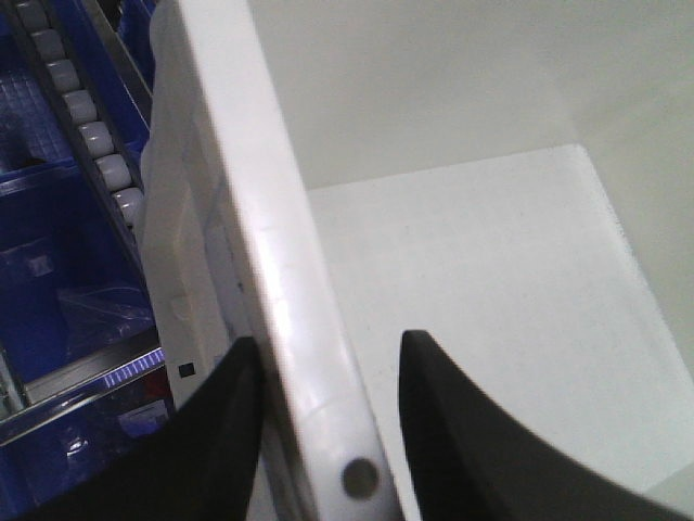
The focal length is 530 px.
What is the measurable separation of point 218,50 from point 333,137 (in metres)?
0.185

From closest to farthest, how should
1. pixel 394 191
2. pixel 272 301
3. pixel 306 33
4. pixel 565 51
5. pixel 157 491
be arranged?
pixel 157 491 < pixel 272 301 < pixel 306 33 < pixel 565 51 < pixel 394 191

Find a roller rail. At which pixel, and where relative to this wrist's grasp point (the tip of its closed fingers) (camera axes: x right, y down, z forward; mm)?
(91, 131), offset (-219, -125, 367)

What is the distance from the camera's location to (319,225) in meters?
0.343

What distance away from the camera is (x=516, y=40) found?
0.267 m

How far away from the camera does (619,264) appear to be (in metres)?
0.429

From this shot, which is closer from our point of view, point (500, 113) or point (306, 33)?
point (306, 33)

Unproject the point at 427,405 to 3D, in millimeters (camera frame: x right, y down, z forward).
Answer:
(15, 27, 87)

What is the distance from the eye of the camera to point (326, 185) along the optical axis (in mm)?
351

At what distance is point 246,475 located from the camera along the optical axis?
67 millimetres

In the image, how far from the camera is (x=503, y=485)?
2.51 inches

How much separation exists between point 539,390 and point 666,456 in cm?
11.2

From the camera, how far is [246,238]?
3.91 inches

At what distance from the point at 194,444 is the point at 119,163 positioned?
1.493ft

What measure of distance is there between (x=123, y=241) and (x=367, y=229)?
0.689 feet

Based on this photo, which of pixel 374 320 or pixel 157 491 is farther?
pixel 374 320

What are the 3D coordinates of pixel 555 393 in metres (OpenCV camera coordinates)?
(0.150, 0.106, 0.362)

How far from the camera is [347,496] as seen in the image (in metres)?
0.086
